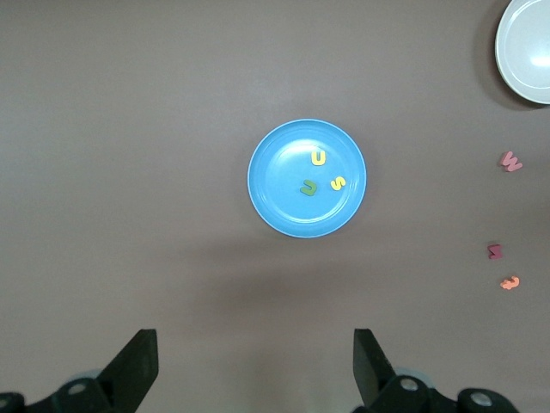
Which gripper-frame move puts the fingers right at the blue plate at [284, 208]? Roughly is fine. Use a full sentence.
Getting the fingertips onto the blue plate requires moving 1 inch to the right, 1 inch up and 16 inches forward.

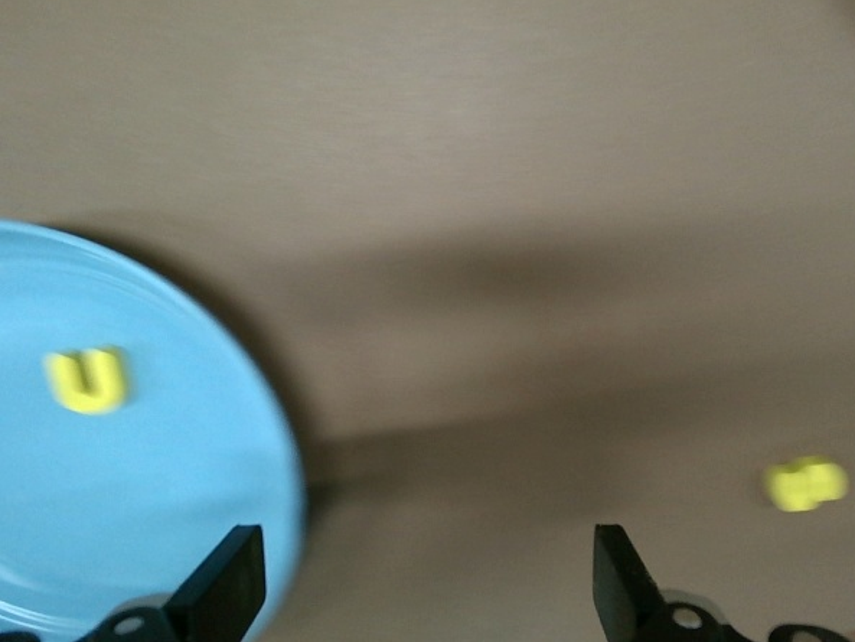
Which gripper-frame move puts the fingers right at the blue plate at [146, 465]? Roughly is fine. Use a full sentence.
Getting the fingertips onto the blue plate at [146, 465] requires moving 5 inches to the left, 0 inches up and 2 inches forward.

